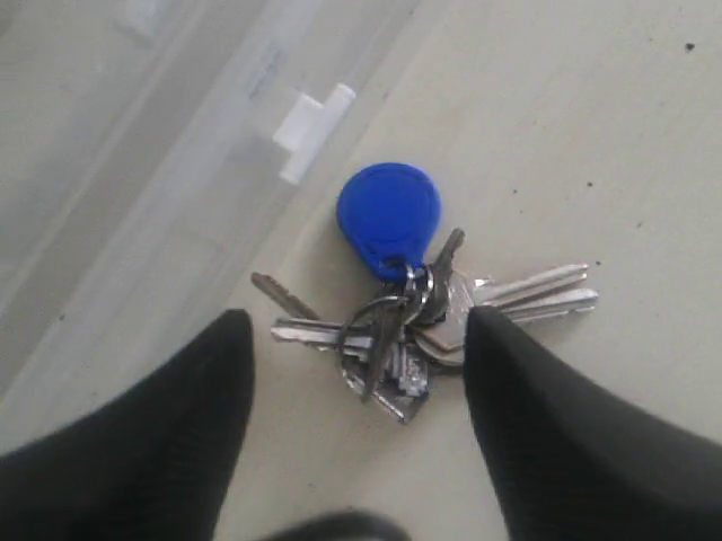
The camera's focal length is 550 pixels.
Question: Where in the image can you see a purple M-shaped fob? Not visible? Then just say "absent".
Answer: absent

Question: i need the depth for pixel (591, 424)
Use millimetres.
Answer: 77 millimetres

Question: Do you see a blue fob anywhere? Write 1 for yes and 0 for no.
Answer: 1

